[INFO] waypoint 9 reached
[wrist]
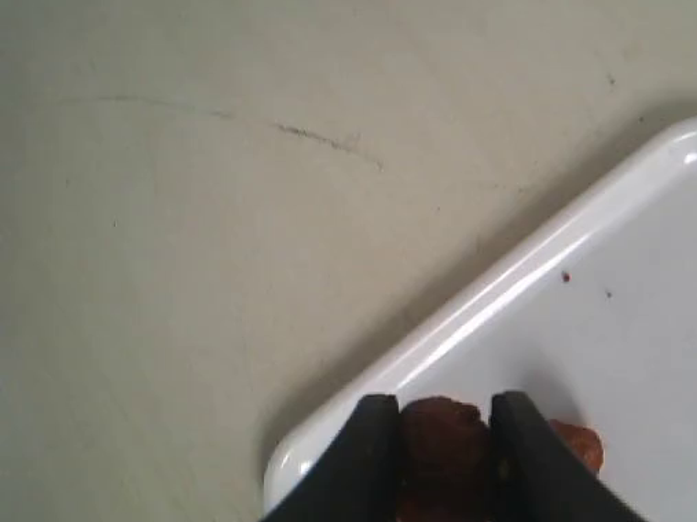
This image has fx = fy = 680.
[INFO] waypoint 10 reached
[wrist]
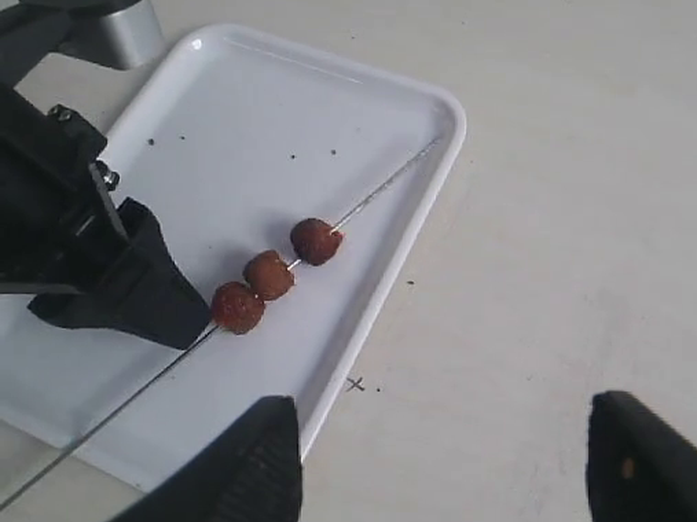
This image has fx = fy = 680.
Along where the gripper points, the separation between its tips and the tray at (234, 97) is 33.1 centimetres.
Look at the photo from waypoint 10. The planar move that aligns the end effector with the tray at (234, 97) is 12.3 centimetres left and 1.9 centimetres up.
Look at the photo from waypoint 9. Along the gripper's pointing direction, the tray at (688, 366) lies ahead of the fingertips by 13.3 centimetres.
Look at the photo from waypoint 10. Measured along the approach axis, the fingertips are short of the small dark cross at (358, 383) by 19.3 centimetres.
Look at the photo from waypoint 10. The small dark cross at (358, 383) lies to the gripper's left.
